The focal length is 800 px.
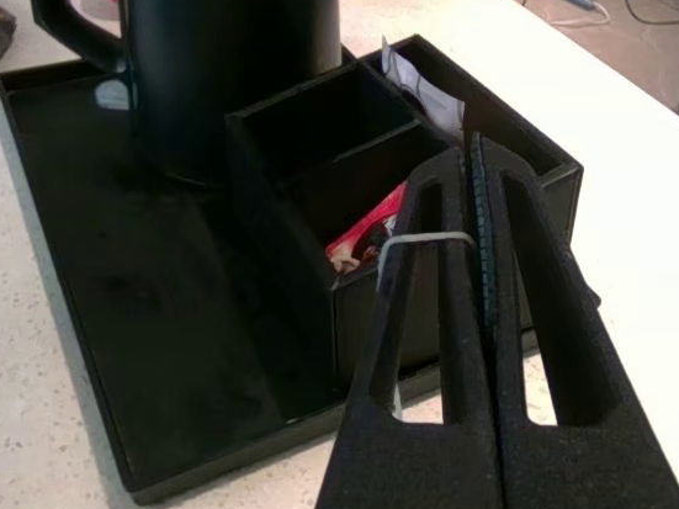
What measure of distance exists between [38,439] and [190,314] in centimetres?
9.1

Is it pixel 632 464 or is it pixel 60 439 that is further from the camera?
pixel 60 439

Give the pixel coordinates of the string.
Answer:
(420,238)

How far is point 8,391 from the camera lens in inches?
15.20

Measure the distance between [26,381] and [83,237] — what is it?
100mm

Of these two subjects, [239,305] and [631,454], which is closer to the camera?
[631,454]

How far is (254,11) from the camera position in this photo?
424 millimetres

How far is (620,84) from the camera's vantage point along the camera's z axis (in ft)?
1.957

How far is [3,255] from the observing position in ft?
1.496

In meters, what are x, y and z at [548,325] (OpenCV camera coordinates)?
(0.026, 0.009, 0.099)

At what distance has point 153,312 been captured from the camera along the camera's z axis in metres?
0.418

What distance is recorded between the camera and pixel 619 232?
0.468m

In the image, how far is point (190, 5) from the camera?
1.383ft

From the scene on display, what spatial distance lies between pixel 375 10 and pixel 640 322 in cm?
40.5

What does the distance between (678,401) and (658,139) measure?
0.232 m

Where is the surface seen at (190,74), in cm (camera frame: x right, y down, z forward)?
(-8.4, -10.2, 44.8)

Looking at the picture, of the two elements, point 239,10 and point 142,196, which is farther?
point 142,196

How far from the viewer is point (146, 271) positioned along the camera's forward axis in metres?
0.440
